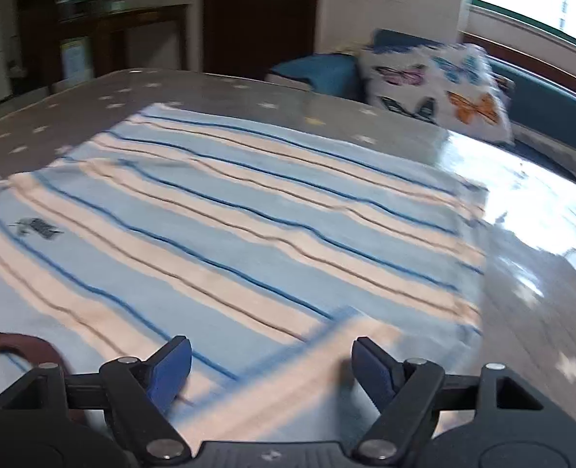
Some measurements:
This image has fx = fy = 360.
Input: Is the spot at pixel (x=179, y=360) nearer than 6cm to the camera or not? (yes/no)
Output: no
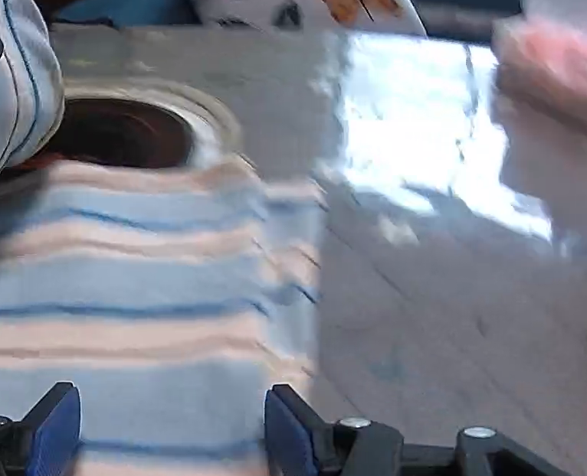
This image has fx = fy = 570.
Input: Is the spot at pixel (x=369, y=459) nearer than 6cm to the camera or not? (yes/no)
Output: no
